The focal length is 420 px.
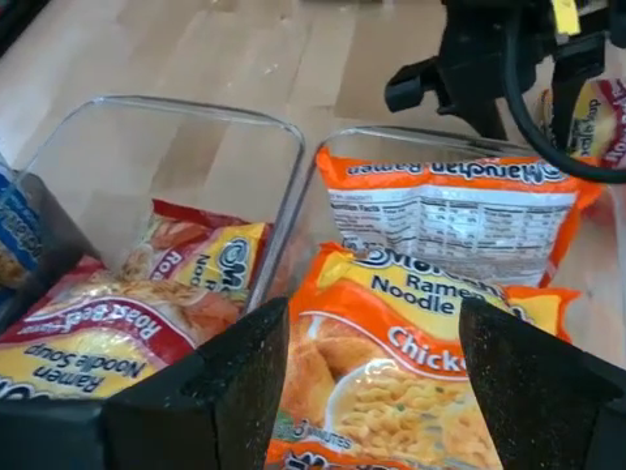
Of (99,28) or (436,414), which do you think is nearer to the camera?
(436,414)

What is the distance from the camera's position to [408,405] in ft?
0.525

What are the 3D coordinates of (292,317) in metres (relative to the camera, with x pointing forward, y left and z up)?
(0.188, 0.009, -0.037)

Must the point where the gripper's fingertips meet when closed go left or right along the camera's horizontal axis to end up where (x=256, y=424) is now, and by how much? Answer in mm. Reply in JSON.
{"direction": "left", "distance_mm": 26}

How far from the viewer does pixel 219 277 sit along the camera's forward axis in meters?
0.252

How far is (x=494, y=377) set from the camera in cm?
8.4

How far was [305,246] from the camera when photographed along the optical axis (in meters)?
0.261

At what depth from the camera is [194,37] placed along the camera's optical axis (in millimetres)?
468

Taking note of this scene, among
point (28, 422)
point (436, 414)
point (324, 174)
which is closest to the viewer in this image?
point (28, 422)

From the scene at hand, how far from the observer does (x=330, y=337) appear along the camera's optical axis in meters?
0.177

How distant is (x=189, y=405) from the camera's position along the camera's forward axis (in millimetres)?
56

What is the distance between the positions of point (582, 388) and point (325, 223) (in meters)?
0.269

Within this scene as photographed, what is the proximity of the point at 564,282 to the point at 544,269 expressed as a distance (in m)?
0.078

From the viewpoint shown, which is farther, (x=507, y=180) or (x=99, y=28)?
(x=99, y=28)

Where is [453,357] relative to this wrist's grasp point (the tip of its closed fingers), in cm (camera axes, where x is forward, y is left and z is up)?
(6.4, -4.3, -3.1)

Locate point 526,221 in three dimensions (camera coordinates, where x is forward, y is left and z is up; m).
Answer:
(0.200, -0.104, 0.007)

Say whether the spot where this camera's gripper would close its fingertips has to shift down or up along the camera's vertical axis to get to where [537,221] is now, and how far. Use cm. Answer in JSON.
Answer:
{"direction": "up", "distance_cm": 2.7}

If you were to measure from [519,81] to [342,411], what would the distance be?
195 mm

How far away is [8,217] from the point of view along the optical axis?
0.820 feet

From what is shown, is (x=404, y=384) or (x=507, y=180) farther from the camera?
(x=507, y=180)

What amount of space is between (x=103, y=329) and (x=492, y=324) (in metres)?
0.184

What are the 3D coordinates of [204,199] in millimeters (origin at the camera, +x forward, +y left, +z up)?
(351, 89, 29)

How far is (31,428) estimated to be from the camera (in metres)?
0.037

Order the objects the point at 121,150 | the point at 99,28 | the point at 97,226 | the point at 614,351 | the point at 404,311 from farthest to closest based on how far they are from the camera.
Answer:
the point at 99,28 > the point at 121,150 > the point at 97,226 > the point at 614,351 > the point at 404,311

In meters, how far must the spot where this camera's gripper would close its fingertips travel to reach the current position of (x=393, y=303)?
0.080

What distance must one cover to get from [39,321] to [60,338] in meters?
0.022

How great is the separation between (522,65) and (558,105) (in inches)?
2.91
